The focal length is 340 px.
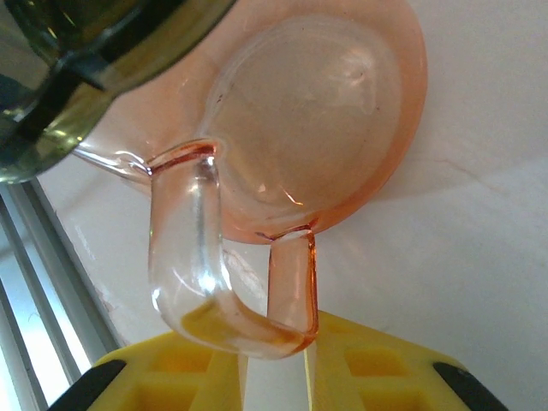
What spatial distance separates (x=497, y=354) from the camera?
8.9 cm

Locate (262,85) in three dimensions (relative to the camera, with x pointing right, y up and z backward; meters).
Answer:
(-0.004, 0.046, -0.128)

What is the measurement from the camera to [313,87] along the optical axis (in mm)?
122

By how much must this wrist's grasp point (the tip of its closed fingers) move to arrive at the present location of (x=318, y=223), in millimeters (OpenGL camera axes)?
(14, 28, -20)

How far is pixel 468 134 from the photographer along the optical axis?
0.335 feet

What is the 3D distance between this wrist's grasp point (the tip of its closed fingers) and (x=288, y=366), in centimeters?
3.2

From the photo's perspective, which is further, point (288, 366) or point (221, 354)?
point (288, 366)

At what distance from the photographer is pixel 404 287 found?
103mm

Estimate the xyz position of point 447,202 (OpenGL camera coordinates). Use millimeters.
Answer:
(53, 1, -101)

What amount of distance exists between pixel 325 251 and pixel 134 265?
0.10 m

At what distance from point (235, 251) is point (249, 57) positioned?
0.08 metres

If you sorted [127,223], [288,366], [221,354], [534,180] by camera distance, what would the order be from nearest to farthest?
[221,354]
[534,180]
[288,366]
[127,223]

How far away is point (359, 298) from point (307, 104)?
0.229 feet

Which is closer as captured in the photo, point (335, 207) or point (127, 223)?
point (335, 207)

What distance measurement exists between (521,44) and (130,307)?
180mm

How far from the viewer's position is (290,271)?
0.10m

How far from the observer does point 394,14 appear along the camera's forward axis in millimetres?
117

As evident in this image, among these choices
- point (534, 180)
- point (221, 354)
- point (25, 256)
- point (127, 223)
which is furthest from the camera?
point (25, 256)

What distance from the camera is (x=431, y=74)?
0.11 meters

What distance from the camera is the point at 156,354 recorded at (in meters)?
0.07

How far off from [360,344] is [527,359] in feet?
0.17

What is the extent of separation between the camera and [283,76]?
12.6 cm

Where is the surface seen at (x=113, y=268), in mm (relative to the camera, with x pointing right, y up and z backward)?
(-79, -31, -167)

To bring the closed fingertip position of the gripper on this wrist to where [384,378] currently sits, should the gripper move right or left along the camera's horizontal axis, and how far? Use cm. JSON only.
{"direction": "right", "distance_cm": 1.8}

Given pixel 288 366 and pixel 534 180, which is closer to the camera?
pixel 534 180

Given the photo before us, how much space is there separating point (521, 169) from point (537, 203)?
0.01 m

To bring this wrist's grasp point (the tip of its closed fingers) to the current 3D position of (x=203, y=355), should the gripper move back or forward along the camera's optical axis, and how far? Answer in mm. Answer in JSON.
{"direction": "back", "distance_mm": 24}
